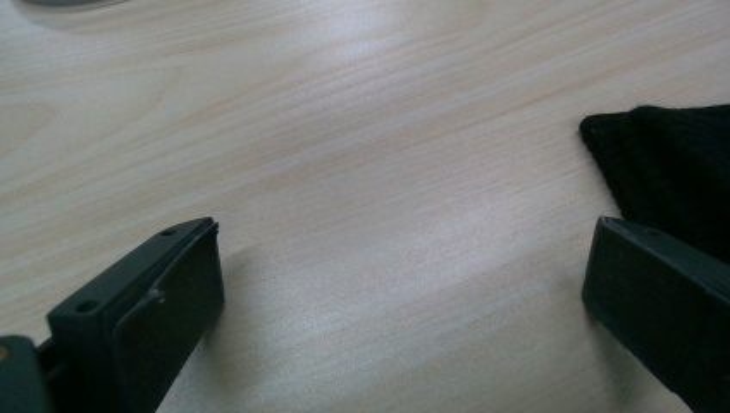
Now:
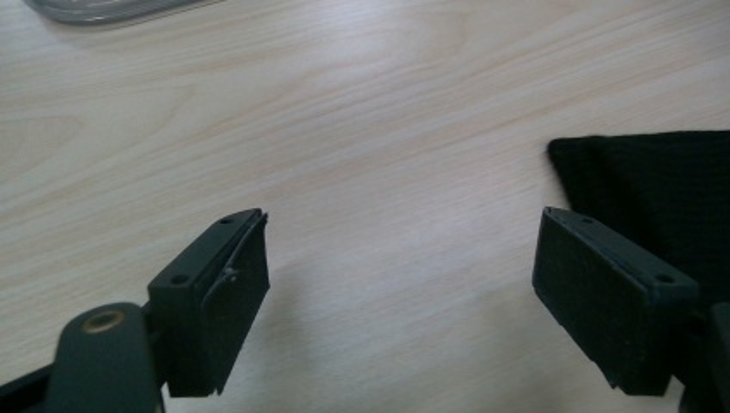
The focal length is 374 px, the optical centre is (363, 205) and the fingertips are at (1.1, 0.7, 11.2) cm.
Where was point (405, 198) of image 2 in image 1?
[430, 185]
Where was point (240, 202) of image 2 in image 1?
[236, 194]
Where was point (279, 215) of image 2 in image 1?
[284, 209]
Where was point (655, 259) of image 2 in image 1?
out of view
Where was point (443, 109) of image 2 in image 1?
[467, 85]
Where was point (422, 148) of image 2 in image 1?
[446, 129]
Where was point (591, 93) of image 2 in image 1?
[632, 64]
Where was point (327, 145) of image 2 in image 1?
[337, 128]
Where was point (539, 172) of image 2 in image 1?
[577, 155]
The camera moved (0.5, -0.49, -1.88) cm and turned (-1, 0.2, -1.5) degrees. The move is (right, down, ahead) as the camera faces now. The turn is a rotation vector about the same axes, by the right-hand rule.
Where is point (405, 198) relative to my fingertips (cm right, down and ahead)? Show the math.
Same point in image 1: (430, 185)
Lens distortion: small
Without the rotation = (430, 185) rotated by (1, -0.2, 1.5) degrees = (429, 180)
Disparity in x = 429 - 405 = 24 px
Pixels from centre = 429 - 363 = 66 px
Depth = (focal length * move right - pixels from centre * move ahead) / disparity = (374 * 0.5 - 66 * (-1.88)) / 24 = (187 - (-124.08)) / 24 = 311.08 / 24 = 13.0 cm
Right of the camera = (x - centre x) * depth / focal length = (405 - 363) * 13.0 / 374 = 1.5 cm
Down from the camera = (y - centre y) * depth / focal length = (198 - 205) * 13.0 / 374 = -0.2 cm
Offset = (right, down, depth) - fingertips = (1.5, -0.2, 13.0) - (1.1, 0.7, 11.2) = (0.4, -0.9, 1.8) cm
Between the fingers? no
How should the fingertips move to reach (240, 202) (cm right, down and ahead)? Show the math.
Same point in image 1: (236, 194)
Lens distortion: small
Without the rotation = (236, 194) rotated by (1, -0.2, 1.5) degrees = (235, 184)
Disparity in y = 184 - 202 = -18 px
Pixels from centre = 184 - 205 = -21 px
Depth = (focal length * move down - pixels from centre * move ahead) / disparity = (374 * (-0.49) - (-21) * (-1.88)) / (-18) = (-183.26 - 39.48) / (-18) = -222.74 / (-18) = 12.4 cm
Right of the camera = (x - centre x) * depth / focal length = (240 - 363) * 12.4 / 374 = -4.1 cm
Down from the camera = (y - centre y) * depth / focal length = (202 - 205) * 12.4 / 374 = -0.1 cm
Offset = (right, down, depth) - fingertips = (-4.1, -0.1, 12.4) - (1.1, 0.7, 11.2) = (-5.2, -0.8, 1.2) cm
Between the fingers? no
